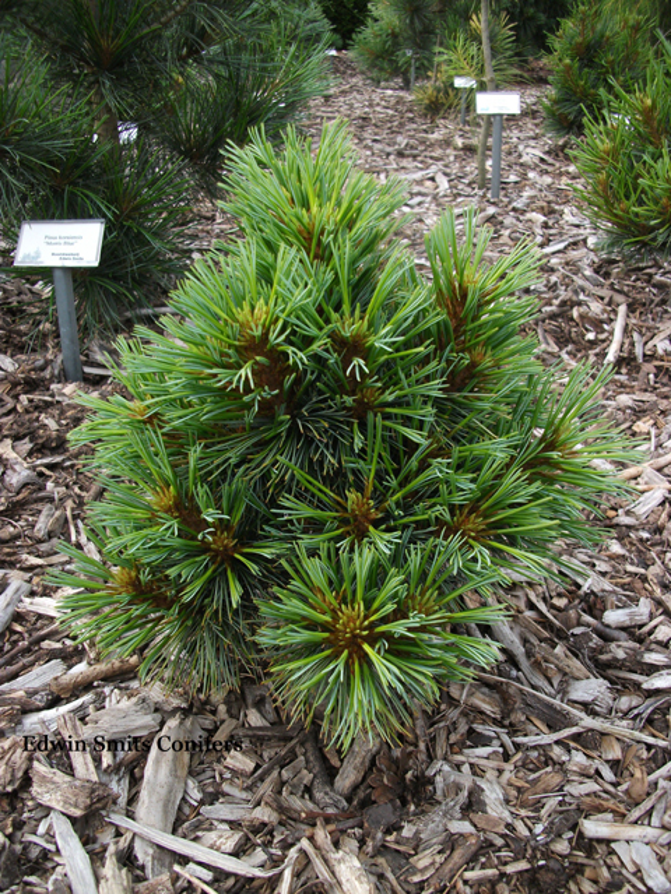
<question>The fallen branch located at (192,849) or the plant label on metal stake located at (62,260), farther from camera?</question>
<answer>plant label on metal stake</answer>
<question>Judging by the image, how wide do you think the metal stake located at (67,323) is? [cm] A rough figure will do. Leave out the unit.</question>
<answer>2</answer>
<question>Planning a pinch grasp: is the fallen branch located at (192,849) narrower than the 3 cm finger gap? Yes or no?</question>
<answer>yes</answer>
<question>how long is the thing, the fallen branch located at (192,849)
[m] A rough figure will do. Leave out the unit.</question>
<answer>0.13</answer>
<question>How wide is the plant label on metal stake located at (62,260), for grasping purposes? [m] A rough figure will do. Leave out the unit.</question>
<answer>0.10</answer>
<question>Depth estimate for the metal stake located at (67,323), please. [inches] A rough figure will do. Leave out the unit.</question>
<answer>46</answer>
